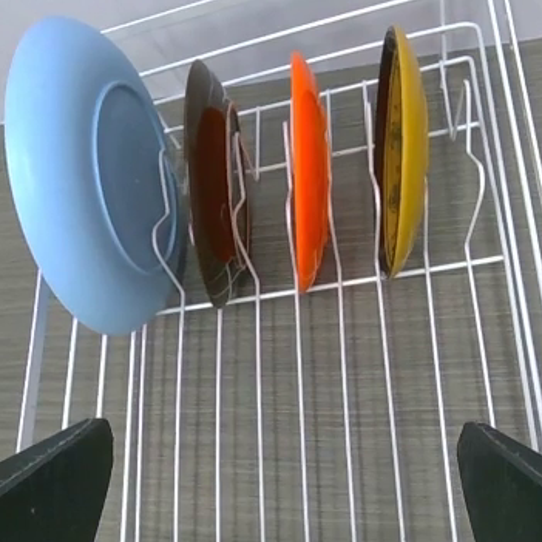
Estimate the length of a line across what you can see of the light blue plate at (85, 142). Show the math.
Real size ≈ 18.3 cm
Opposite edges: (50, 19), (131, 330)
Size in pixels = √((131 - 50)² + (330 - 19)²) = 321 px
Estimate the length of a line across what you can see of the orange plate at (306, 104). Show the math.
Real size ≈ 11.9 cm
Opposite edges: (308, 66), (314, 279)
Size in pixels = √((314 - 308)² + (279 - 66)²) = 213 px
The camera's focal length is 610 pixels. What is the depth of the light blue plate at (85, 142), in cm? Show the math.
Depth = focal length × real size / size in pixels = 610 × 18.3 / 321 = 34.8 cm
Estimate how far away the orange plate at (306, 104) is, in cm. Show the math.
Depth = focal length × real size / size in pixels = 610 × 11.9 / 213 = 34.1 cm
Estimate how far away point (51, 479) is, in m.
0.11
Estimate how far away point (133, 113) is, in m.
0.39
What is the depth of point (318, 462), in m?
0.41
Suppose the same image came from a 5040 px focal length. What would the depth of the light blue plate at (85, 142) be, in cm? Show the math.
Depth = focal length × real size / size in pixels = 5040 × 18.3 / 321 = 287.3 cm
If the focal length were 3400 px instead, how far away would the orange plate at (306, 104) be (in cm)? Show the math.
Depth = focal length × real size / size in pixels = 3400 × 11.9 / 213 = 190.0 cm
